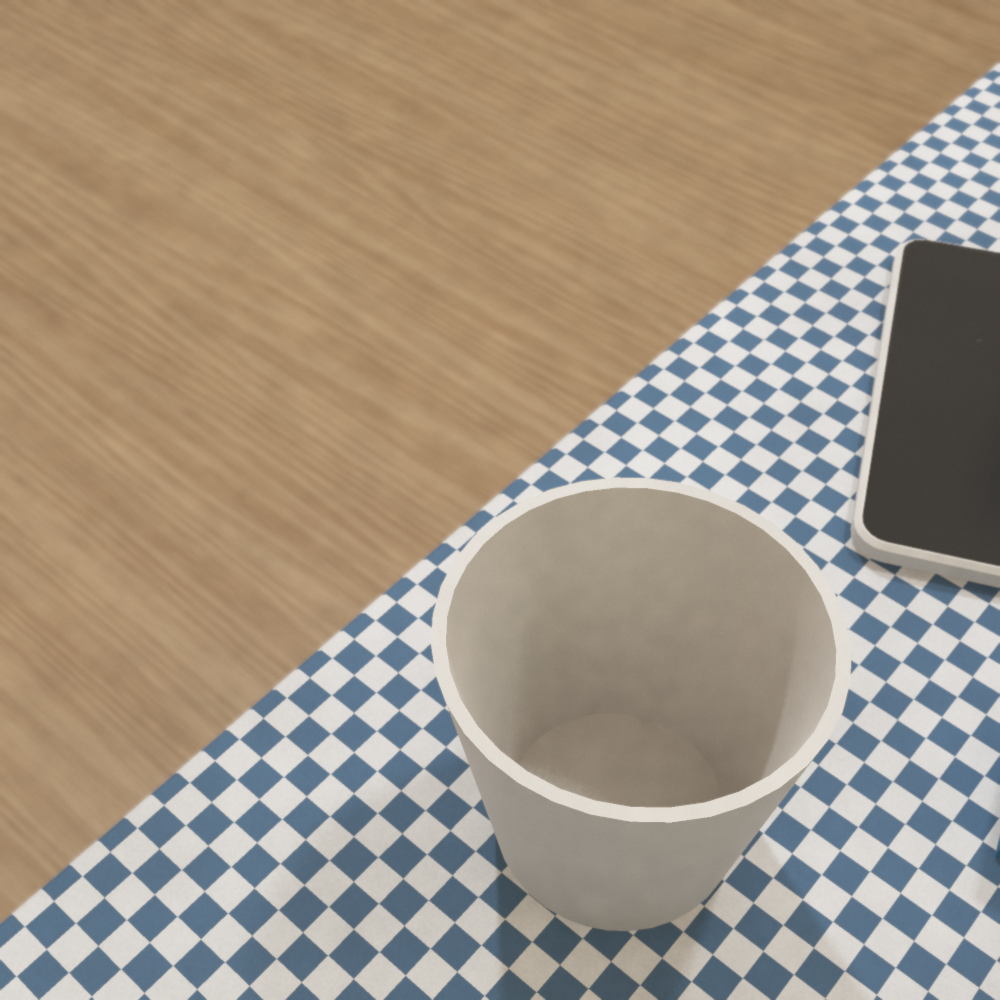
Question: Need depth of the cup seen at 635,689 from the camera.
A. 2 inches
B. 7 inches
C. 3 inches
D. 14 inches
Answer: D

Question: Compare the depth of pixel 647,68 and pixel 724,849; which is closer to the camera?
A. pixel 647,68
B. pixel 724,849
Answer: B

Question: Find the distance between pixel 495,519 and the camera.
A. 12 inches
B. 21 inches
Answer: A

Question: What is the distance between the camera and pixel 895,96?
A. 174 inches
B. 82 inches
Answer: B

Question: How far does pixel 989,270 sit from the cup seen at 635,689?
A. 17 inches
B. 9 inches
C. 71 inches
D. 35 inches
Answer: B

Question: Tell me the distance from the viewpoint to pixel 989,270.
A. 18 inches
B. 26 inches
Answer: A

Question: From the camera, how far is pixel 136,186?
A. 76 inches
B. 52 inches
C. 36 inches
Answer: A

